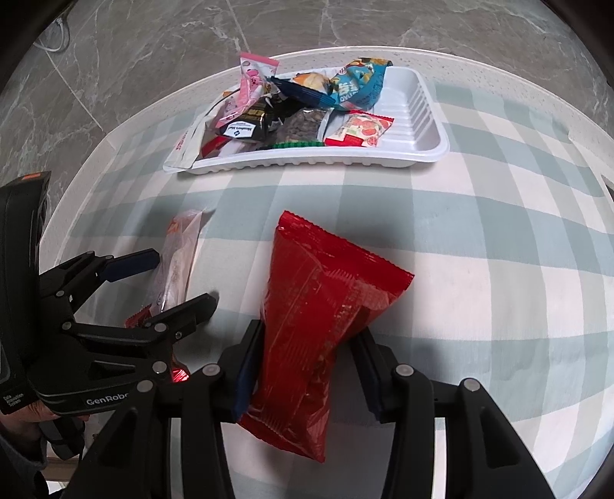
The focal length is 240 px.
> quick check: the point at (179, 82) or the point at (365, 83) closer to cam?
The point at (365, 83).
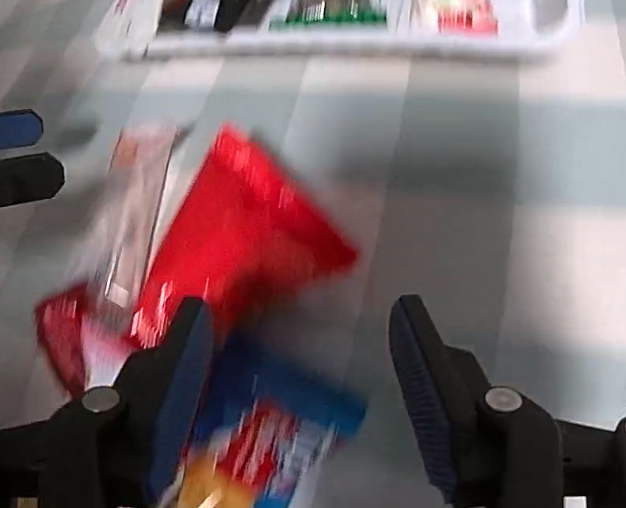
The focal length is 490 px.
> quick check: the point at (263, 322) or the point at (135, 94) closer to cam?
The point at (263, 322).
